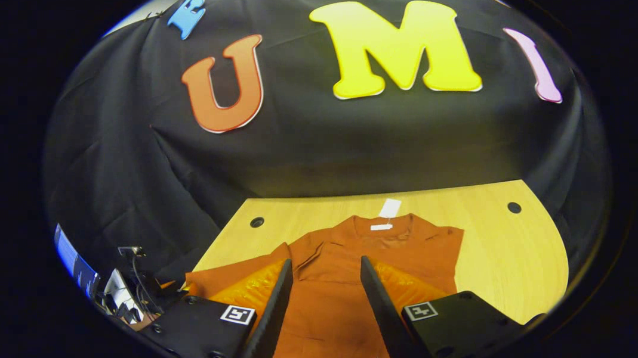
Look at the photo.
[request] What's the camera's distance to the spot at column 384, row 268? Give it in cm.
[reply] Roughly 11.8 cm.
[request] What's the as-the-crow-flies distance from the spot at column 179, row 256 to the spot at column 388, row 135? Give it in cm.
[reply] Roughly 105.6 cm.
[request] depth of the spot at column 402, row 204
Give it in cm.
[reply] Approximately 53.2 cm.
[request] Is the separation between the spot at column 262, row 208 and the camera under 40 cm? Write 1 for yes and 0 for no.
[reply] 0
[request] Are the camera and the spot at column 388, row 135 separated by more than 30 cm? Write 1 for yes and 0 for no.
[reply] 1
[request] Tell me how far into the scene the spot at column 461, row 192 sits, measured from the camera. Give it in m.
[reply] That's 0.488 m.
